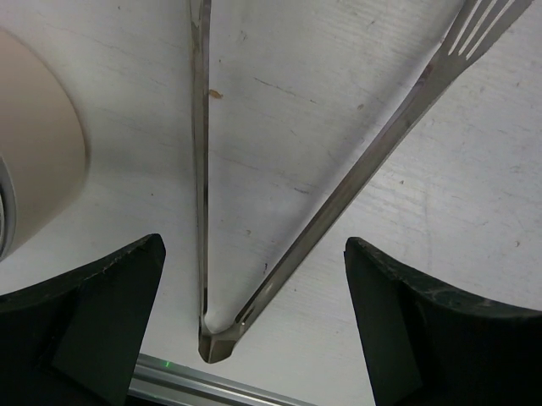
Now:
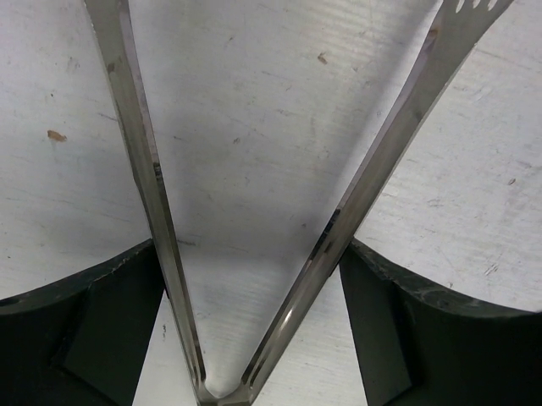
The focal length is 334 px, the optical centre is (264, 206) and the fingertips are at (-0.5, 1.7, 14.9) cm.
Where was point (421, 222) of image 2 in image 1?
[501, 186]
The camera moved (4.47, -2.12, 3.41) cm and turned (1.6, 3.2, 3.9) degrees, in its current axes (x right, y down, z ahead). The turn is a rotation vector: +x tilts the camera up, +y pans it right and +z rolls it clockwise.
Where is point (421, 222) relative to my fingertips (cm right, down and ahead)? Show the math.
In image 1: (501, 186)
Lens distortion: small
Without the rotation = (501, 186) rotated by (-1.6, -3.2, -3.9) degrees = (472, 181)
Parallax in x = 472 - 421 = 51 px
Pixels from centre = 472 - 264 = 208 px
Depth = (focal length * move right - pixels from centre * move ahead) / parallax = (334 * 4.47 - 208 * 3.41) / 51 = (1492.98 - 709.28) / 51 = 783.7 / 51 = 15.4 cm
Right of the camera = (x - centre x) * depth / focal length = (421 - 264) * 15.4 / 334 = 7.2 cm
Down from the camera = (y - centre y) * depth / focal length = (222 - 206) * 15.4 / 334 = 0.7 cm
From the fingertips = (right, down, depth) - fingertips = (7.2, 0.7, 15.4) - (-0.5, 1.7, 14.9) = (7.7, -1.0, 0.5) cm
Between the fingers? no
